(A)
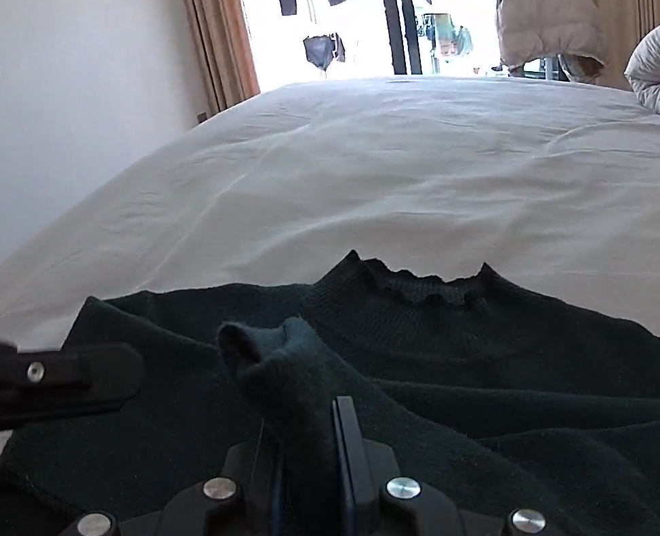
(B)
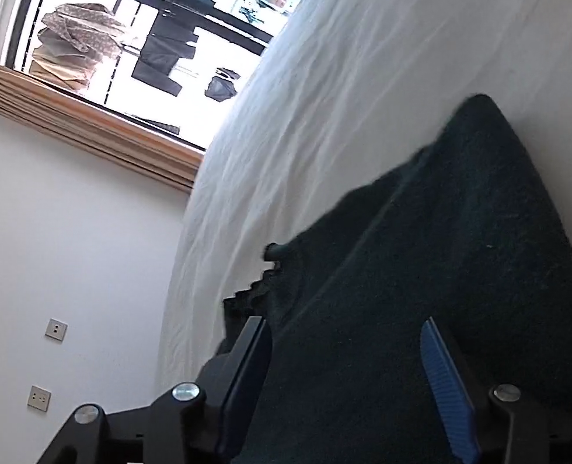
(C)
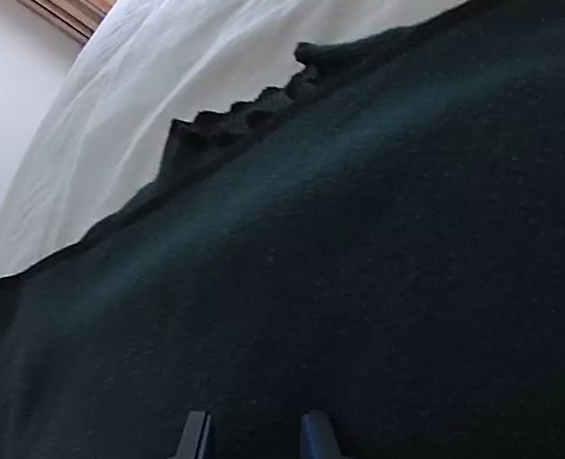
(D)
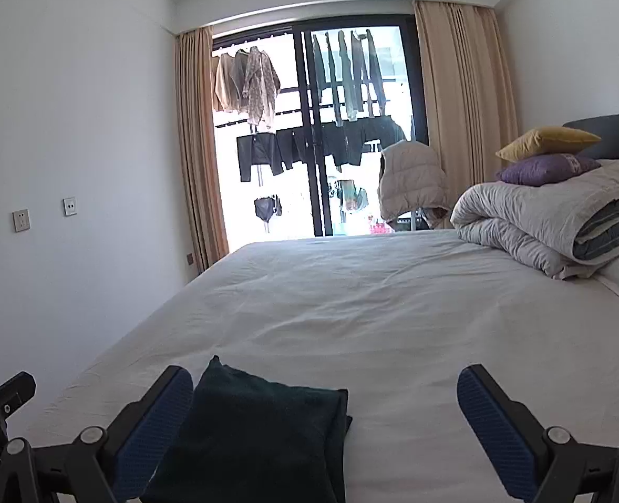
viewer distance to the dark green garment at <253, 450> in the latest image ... 0.37 m.
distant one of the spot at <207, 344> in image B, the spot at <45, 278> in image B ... The spot at <45, 278> in image B.
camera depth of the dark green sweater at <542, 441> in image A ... 0.15 m.
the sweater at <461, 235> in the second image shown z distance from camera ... 0.12 m.
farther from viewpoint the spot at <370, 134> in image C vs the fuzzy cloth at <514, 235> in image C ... The spot at <370, 134> in image C.
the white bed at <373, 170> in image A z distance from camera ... 0.51 m.
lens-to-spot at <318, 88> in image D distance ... 2.83 m.
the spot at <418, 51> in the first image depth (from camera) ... 2.22 m.
